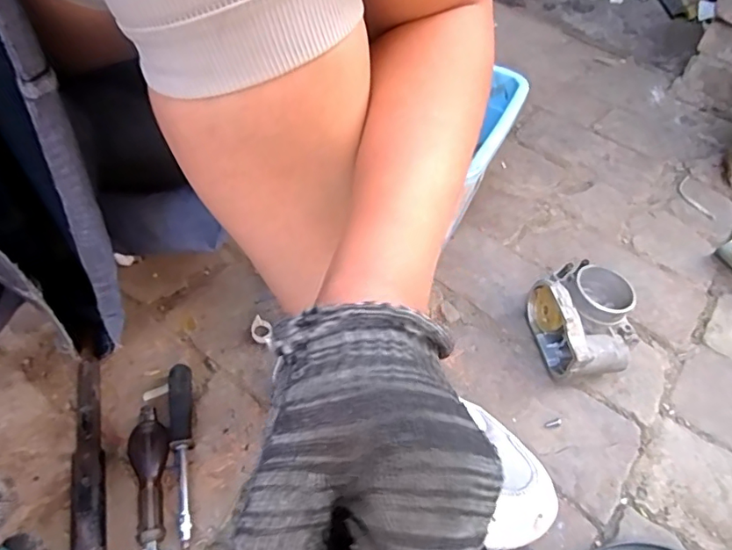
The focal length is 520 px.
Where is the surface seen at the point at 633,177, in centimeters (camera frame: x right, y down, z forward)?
(41.9, -15.1, 80.2)

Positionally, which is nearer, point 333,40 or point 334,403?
point 334,403

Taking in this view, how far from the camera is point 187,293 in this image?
60.0cm

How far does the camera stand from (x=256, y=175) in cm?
27.0

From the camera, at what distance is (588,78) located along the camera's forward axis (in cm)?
103.3

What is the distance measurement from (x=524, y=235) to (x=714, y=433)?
318 mm

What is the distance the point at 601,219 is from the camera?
0.732m

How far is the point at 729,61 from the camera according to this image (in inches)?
36.07

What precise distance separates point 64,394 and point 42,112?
309 mm

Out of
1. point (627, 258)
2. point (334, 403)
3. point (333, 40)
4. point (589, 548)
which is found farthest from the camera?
point (627, 258)

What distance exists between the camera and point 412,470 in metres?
0.150

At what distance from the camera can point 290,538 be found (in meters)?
0.154

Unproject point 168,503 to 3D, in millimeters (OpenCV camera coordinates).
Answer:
(-168, 195, 446)

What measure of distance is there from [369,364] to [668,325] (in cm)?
56.6

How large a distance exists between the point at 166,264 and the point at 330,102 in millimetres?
428

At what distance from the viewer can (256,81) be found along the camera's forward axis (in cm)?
23.1

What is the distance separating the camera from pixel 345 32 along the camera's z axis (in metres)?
0.237

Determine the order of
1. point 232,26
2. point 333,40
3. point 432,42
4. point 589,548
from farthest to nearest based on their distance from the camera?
point 589,548 > point 432,42 > point 333,40 > point 232,26

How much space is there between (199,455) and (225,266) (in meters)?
0.229

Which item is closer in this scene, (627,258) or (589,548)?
(589,548)

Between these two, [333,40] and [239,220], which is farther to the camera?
[239,220]

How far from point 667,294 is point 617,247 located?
0.092 meters

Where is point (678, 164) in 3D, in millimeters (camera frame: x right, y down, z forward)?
(512, -179, 835)
